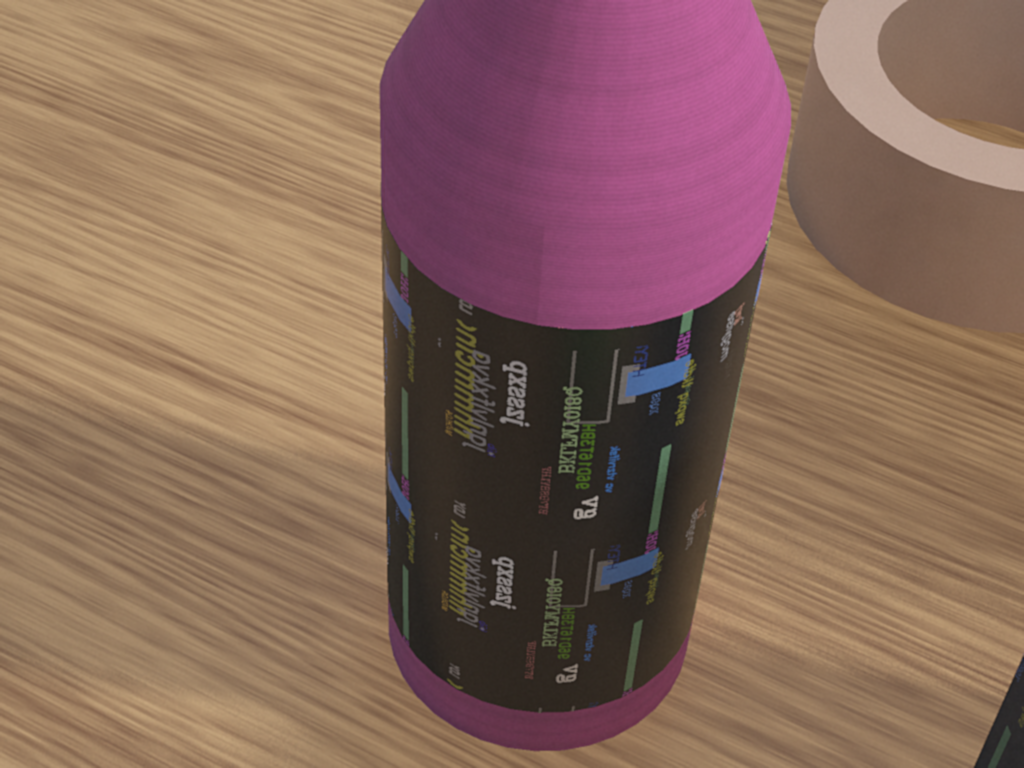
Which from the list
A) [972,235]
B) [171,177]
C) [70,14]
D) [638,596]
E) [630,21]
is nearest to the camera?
[630,21]

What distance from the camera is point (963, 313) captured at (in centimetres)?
46.0

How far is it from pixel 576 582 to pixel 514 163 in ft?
0.317

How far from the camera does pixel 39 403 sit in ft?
1.413

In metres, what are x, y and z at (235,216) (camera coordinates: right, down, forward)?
(-0.077, -0.047, 0.482)

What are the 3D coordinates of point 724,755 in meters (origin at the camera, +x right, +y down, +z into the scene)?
(0.045, 0.079, 0.369)

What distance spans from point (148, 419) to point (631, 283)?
0.193 metres

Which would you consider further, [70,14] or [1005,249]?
[70,14]

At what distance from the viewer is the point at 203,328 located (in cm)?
45.1

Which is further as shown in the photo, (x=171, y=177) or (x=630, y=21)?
(x=171, y=177)

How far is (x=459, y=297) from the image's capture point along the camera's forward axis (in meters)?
0.281

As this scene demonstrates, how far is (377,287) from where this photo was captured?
1.525 ft

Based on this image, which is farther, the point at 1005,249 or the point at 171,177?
the point at 171,177

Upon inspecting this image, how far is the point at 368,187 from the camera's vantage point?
0.493 metres

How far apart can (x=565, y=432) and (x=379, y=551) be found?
12.0 cm

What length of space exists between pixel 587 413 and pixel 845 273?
0.667 feet

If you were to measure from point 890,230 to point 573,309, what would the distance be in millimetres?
204

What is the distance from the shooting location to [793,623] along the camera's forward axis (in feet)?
1.292

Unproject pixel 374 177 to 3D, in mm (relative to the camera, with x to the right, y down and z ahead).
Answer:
(-39, -59, 496)

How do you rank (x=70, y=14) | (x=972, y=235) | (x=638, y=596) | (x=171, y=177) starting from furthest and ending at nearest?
(x=70, y=14) > (x=171, y=177) > (x=972, y=235) > (x=638, y=596)

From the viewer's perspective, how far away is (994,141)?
0.520 m

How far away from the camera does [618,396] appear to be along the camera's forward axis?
289 millimetres

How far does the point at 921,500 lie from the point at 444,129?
20.2 centimetres
